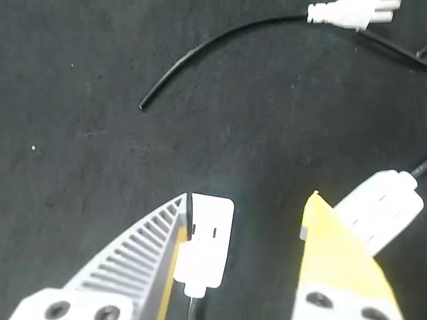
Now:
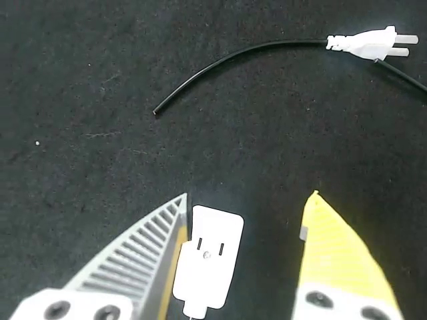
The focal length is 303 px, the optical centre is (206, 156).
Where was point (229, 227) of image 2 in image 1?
[220, 210]
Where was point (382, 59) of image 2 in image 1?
[364, 28]
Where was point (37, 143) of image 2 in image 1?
[33, 147]
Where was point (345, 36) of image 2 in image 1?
[326, 3]
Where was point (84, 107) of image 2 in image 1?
[72, 108]
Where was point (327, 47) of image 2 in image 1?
[308, 20]
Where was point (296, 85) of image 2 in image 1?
[279, 62]
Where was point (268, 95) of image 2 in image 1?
[252, 76]
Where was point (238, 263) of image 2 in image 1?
[235, 242]
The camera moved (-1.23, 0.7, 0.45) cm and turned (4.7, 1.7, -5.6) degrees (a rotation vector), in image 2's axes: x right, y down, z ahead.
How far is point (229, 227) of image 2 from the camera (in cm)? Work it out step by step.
In image 1: (220, 210)
Lens distortion: small
With the camera's turn undone = (220, 210) rotated by (-4.7, -1.7, 5.6) degrees = (205, 237)
Parallax in x = 205 - 229 = -24 px
Pixels from centre = 205 - 206 = -1 px
Depth = (focal length × move right - pixels from centre × move ahead) / parallax = (303 × (-1.23) - (-1) × 0.45) / (-24) = (-372.69 - (-0.45)) / (-24) = -372.24 / (-24) = 15.5 cm
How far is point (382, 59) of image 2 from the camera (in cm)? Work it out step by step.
In image 1: (364, 28)
Lens distortion: small
With the camera's turn undone = (364, 28) rotated by (-4.7, -1.7, 5.6) degrees = (359, 73)
Parallax in x = 359 - 382 = -23 px
Pixels from centre = 359 - 206 = 153 px
Depth = (focal length × move right - pixels from centre × move ahead) / parallax = (303 × (-1.23) - 153 × 0.45) / (-23) = (-372.69 - 68.85) / (-23) = -441.54 / (-23) = 19.2 cm
